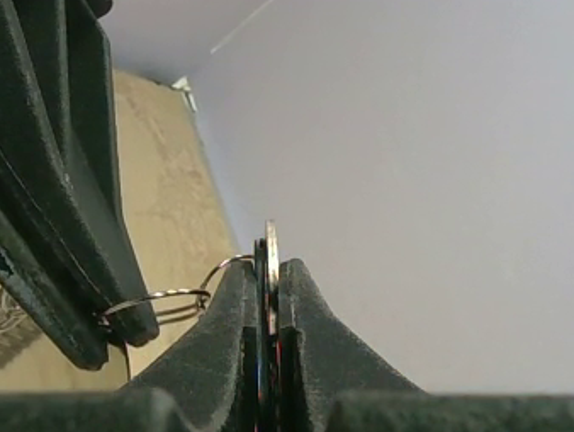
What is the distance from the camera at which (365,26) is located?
33.66 inches

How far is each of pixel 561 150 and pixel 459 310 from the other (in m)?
0.20

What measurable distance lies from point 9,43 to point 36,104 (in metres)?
0.01

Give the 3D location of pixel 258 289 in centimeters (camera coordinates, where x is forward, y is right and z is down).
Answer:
(12.1, -0.5, 1.3)

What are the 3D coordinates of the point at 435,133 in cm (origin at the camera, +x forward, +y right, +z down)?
(78.3, 17.4, -9.7)

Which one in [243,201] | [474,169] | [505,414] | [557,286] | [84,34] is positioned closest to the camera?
[505,414]

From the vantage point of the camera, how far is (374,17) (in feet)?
2.78

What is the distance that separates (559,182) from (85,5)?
2.087ft

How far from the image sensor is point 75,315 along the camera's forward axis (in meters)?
0.12

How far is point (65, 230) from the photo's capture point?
11.9cm

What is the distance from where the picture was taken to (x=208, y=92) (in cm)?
100.1

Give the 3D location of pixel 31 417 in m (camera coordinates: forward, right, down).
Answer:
(0.034, -0.013, 0.010)

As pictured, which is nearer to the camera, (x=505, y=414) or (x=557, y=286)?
(x=505, y=414)

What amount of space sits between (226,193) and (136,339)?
2.703ft

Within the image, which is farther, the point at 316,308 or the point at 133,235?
the point at 133,235

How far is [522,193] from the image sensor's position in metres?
0.72

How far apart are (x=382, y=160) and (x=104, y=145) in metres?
0.69

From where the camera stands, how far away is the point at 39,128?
4.40 inches

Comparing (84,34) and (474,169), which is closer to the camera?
(84,34)

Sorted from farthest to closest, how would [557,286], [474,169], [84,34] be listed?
1. [474,169]
2. [557,286]
3. [84,34]

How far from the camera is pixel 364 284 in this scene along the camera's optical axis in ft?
2.68

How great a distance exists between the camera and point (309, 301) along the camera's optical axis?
114mm

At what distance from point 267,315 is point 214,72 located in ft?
3.03
